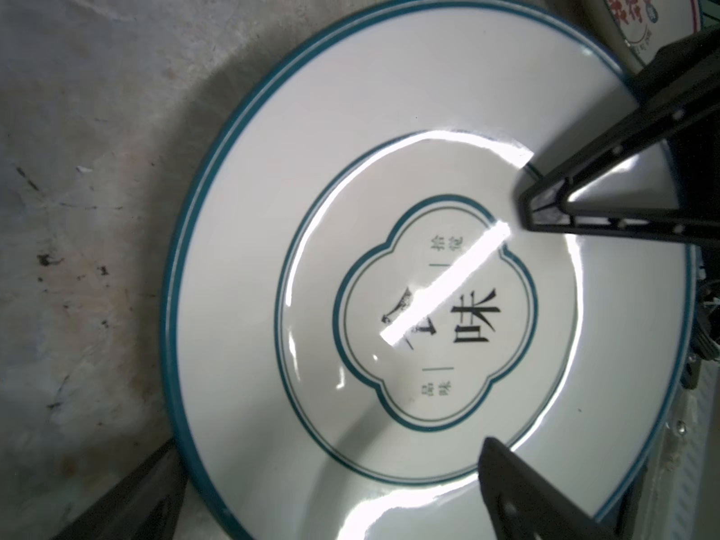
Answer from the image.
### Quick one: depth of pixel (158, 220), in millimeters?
around 97mm

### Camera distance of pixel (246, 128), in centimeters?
around 8.9cm

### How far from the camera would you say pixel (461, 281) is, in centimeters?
around 13.2cm

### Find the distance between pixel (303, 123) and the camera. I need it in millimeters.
around 98mm

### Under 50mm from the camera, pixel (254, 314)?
no

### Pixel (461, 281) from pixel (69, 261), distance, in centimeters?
around 13.9cm

